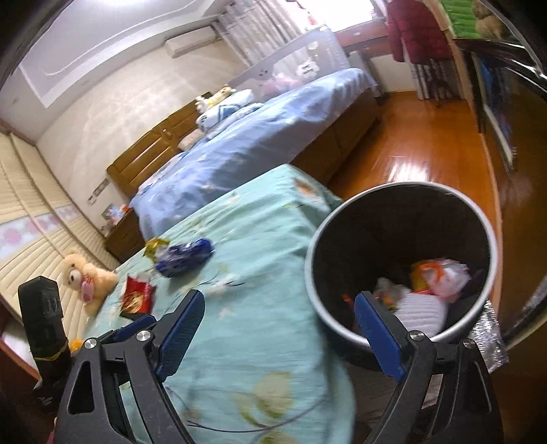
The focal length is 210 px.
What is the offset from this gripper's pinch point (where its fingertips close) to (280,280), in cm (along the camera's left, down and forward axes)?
(-0.2, 0.6, 7.1)

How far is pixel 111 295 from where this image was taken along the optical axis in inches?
18.14

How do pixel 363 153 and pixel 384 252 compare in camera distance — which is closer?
pixel 384 252

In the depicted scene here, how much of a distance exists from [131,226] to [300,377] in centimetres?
227.3

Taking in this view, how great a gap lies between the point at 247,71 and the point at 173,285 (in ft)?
7.867

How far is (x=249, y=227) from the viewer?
29.5 centimetres

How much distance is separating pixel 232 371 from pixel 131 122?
2728 millimetres

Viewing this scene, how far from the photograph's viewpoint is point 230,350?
170 mm

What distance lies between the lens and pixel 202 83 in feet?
7.046

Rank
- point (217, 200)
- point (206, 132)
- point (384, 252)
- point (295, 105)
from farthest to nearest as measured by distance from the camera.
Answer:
1. point (206, 132)
2. point (295, 105)
3. point (217, 200)
4. point (384, 252)

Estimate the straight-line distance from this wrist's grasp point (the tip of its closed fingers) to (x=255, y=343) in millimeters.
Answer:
70

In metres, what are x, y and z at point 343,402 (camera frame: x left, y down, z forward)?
(-0.054, 0.135, 0.125)

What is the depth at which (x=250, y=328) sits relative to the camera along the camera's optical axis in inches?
7.05

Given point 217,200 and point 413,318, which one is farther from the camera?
point 217,200

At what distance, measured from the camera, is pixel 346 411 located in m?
0.118

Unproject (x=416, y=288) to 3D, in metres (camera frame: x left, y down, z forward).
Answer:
(-0.205, 0.077, 0.255)

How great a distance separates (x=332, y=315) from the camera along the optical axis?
0.180 meters

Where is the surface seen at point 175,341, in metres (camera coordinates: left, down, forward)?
(0.044, 0.045, 0.074)

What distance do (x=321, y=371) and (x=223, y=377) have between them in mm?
87

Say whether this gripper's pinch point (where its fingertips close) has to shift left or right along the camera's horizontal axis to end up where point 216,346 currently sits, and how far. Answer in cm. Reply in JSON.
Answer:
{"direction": "left", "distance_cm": 6.1}

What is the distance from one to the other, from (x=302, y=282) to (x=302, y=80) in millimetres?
2003

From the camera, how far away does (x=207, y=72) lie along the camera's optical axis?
214.0 centimetres

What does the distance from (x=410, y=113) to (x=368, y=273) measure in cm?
172.0

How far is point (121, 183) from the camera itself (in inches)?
72.48

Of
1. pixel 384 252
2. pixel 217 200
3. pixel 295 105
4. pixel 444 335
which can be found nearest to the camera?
pixel 444 335

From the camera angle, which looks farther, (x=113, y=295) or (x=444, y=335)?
(x=113, y=295)

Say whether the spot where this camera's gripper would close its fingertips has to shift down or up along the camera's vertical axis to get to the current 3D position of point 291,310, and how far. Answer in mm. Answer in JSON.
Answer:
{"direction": "down", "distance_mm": 27}
